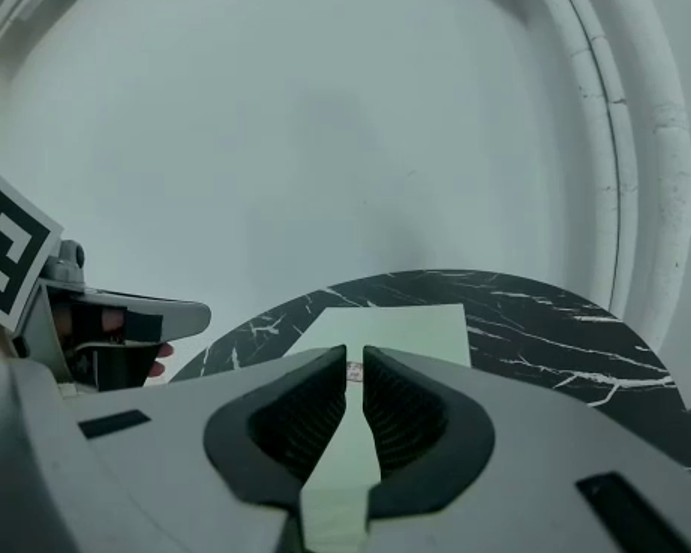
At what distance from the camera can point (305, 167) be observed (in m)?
0.579

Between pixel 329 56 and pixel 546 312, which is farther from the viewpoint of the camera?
pixel 329 56

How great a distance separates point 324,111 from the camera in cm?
52.7

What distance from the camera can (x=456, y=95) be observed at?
0.500 m

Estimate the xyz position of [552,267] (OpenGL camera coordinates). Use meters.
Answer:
(0.780, 0.006, -0.673)

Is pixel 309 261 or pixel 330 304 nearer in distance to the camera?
pixel 330 304

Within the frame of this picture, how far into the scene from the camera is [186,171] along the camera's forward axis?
570mm

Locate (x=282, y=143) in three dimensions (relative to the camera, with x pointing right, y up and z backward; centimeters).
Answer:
(-18.2, 36.8, -55.5)

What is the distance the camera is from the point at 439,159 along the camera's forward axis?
0.569 metres

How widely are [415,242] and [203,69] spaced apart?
865mm

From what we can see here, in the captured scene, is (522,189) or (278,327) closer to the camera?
(278,327)

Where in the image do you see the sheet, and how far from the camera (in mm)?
[393, 328], 317 mm

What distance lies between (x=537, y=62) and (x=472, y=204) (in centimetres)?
63.9

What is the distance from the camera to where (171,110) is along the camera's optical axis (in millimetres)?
501

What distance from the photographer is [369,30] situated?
434mm

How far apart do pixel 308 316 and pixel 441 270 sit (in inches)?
14.84

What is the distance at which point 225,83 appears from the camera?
0.484 m

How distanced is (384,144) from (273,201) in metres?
0.356
